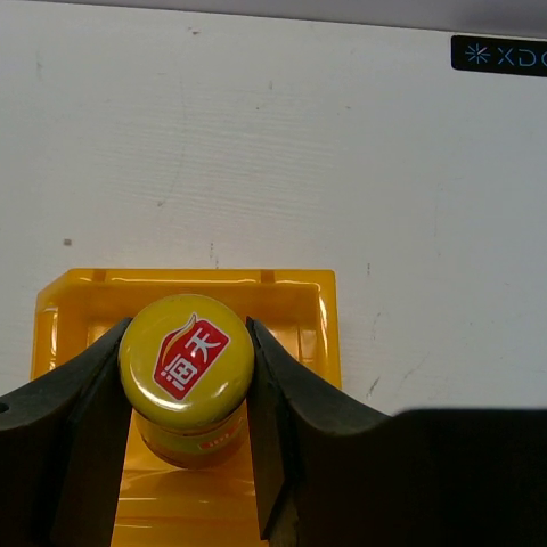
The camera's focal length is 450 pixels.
[INFO] the yellow-capped sauce bottle_width: 0.03 metres
[INFO] camera-to-yellow-capped sauce bottle distance: 0.10 metres
